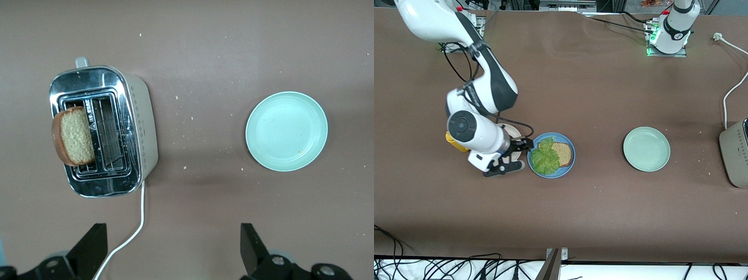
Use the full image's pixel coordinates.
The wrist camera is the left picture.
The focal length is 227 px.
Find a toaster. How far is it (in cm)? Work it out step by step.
Location: (137, 131)
Endpoints: (93, 67), (118, 195)
Size in pixels = sqrt((118 - 93)^2 + (195 - 67)^2) = 130 px
Real size ≈ 24.3 cm
Depth = focal length * real size / size in pixels = 227 * 24.3 / 130 = 42.4 cm
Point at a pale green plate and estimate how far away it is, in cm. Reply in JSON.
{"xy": [287, 131], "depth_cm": 56.8}
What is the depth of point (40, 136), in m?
0.619
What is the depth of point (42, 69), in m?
0.586
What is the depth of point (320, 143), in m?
0.557
